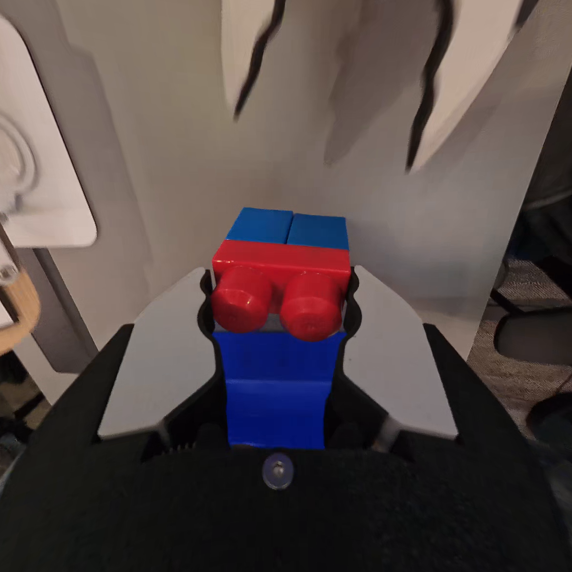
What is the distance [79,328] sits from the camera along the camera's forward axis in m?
0.43

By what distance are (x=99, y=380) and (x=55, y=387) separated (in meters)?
0.63

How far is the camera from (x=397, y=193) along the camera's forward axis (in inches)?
10.91

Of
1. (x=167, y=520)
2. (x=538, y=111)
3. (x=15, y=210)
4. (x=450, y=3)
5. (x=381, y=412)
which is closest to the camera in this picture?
(x=167, y=520)

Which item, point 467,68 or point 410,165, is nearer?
point 467,68

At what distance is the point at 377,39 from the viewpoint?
0.733ft

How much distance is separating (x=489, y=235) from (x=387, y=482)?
0.32 metres

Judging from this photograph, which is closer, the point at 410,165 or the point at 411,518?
the point at 411,518

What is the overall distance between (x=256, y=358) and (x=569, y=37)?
0.40m

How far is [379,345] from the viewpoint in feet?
0.26

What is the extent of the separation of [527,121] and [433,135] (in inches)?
7.65

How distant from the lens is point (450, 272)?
1.012ft

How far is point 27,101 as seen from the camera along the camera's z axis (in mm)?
274

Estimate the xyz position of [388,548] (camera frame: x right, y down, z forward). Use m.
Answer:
(0.016, 0.040, 0.040)

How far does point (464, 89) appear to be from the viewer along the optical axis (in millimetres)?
115

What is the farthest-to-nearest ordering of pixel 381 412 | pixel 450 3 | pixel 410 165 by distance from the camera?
pixel 410 165
pixel 450 3
pixel 381 412

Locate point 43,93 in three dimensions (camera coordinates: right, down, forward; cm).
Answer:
(-25.0, -19.8, 27.0)

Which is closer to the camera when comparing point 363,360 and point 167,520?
point 167,520

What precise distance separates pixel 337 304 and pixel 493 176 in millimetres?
259

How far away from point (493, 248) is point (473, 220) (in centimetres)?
4.1

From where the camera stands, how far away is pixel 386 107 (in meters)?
0.24

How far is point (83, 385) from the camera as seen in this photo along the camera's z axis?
68 mm

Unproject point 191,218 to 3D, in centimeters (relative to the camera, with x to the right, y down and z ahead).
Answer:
(-11.4, -8.1, 31.7)
